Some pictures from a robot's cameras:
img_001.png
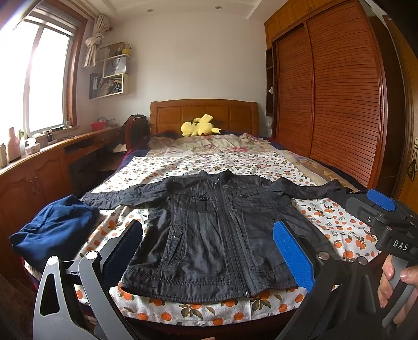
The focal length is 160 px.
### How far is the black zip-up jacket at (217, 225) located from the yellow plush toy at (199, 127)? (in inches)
62.2 inches

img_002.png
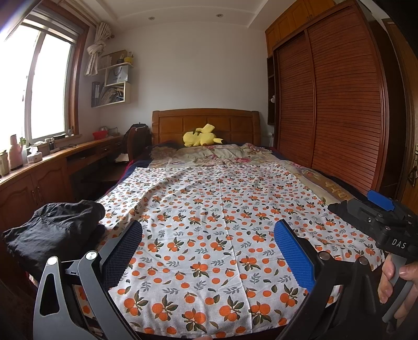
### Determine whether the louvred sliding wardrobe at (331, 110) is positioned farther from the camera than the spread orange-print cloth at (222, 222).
yes

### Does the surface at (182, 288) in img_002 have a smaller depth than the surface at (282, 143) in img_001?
yes

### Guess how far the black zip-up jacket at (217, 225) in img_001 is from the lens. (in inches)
18.8 inches

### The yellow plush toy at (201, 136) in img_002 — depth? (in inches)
75.1 inches

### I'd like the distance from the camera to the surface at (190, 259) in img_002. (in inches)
16.2 inches

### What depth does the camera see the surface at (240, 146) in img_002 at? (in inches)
74.5 inches

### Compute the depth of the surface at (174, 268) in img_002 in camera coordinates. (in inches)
14.7 inches

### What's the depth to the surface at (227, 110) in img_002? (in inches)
81.0 inches

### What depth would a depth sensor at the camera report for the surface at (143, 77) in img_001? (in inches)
71.4 inches

